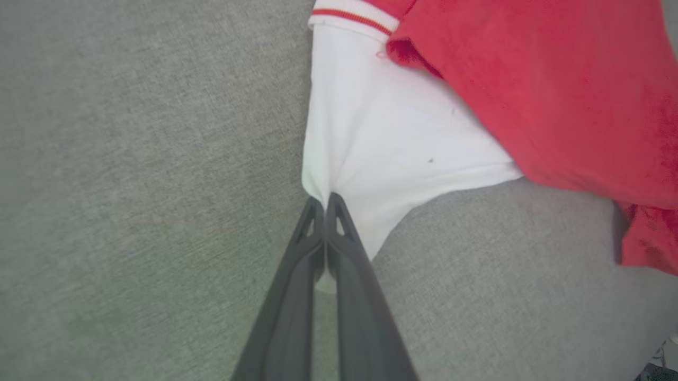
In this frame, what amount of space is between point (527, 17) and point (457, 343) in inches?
7.06

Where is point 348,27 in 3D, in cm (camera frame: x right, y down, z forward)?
(0.5, -7.5, 12.3)

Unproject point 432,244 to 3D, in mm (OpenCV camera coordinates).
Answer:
(51, 33, 138)

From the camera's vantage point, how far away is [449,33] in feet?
0.393

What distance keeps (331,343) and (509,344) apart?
0.105 metres

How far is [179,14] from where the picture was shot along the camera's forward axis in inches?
5.33

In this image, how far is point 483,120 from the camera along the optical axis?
0.127 meters

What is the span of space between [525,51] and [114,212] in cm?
21.6

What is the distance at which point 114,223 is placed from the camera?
0.370ft

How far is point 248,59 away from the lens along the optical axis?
5.35 inches

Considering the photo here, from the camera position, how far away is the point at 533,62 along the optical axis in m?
0.131

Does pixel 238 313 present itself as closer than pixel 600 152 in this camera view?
Yes

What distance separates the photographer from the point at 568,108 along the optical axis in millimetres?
135

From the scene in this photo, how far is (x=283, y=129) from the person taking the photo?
5.21 inches

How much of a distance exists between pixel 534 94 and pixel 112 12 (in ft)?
0.750

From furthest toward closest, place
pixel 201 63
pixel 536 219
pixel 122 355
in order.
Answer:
1. pixel 536 219
2. pixel 201 63
3. pixel 122 355

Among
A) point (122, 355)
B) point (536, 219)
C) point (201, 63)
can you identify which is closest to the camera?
point (122, 355)

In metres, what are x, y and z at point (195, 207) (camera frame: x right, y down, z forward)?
(-0.066, 0.012, 0.119)

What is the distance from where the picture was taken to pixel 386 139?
120mm

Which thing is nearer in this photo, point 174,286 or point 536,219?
point 174,286

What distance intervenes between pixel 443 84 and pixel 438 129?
2.3 centimetres

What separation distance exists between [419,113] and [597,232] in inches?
6.10
